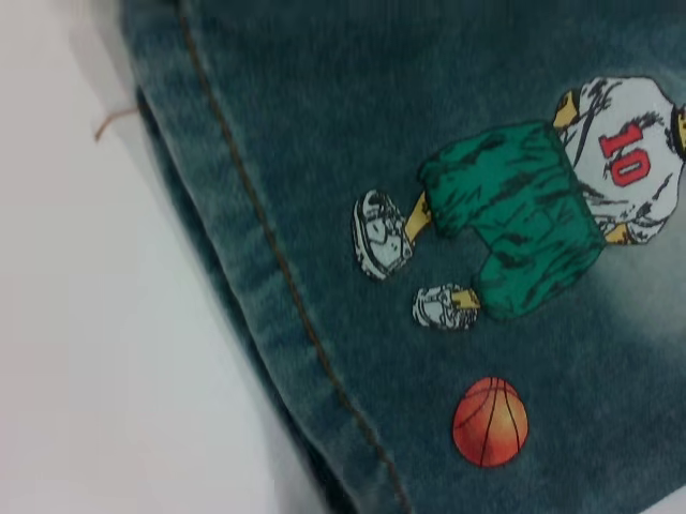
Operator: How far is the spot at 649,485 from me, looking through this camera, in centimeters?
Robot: 22.4 cm
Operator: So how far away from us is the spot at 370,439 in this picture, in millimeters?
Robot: 185 mm
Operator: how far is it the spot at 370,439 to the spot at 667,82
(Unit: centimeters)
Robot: 17.7 cm
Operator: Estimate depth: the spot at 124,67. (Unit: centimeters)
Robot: 16.5 cm
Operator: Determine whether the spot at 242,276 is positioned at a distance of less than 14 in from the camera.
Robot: Yes
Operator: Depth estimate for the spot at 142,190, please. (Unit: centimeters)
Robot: 16.5 cm
